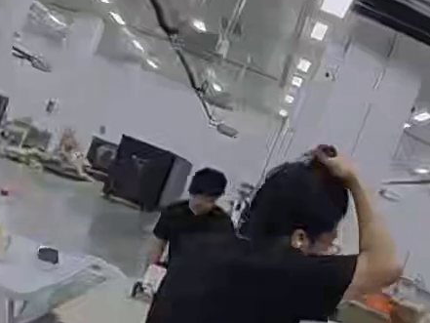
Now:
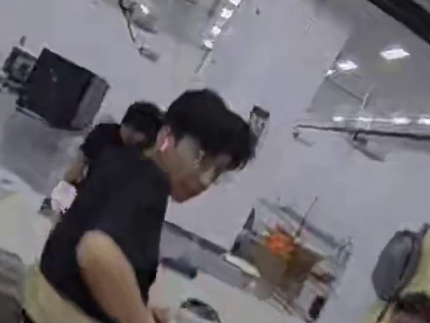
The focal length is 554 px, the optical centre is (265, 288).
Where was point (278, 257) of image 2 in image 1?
[378, 318]
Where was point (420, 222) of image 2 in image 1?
out of view
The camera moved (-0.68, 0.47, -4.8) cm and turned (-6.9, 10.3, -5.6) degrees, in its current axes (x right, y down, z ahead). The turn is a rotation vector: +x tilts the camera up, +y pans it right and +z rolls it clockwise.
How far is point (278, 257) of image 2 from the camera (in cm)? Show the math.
Match in image 1: (378, 318)
Lens distortion: small
Without the rotation = (378, 318) rotated by (6.9, -10.3, 5.6) degrees = (277, 257)
Disparity in x = 277 − 278 = -1 px, too small to triangulate
Estimated depth ≈ 650.8 cm
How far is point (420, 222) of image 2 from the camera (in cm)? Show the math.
Match in image 1: out of view, so can't triangulate
Estimated depth ≈ 368.2 cm
